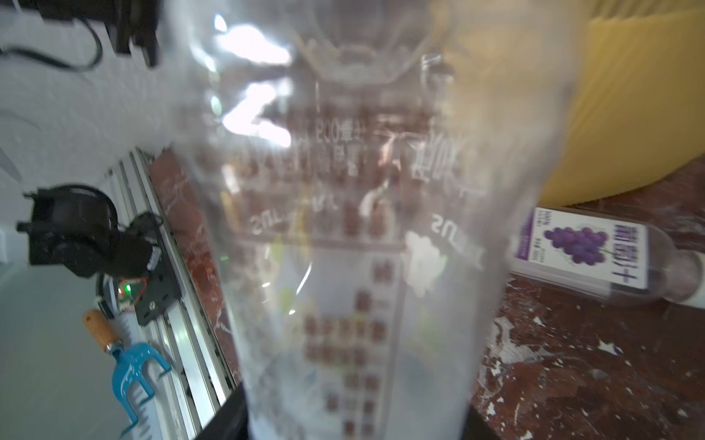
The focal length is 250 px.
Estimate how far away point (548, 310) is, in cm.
23.5
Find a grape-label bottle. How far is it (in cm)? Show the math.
Position in the image: (615, 260)
Edge pixels: (604, 302), (622, 219)
Apparent size = sqrt((622 - 604)**2 + (302 - 219)**2) = 85 px
Actual size ~ 7.3 cm
Depth = focal length * actual size / apparent size = 250 * 7.3 / 85 = 21.5 cm
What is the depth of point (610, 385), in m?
0.20
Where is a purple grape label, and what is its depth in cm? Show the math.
Position in the image: (593, 246)
Edge pixels: (580, 274), (590, 216)
Apparent size = sqrt((590 - 580)**2 + (274 - 216)**2) = 59 px
Actual size ~ 5.1 cm
Depth = focal length * actual size / apparent size = 250 * 5.1 / 59 = 21.6 cm
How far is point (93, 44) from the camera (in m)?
0.46
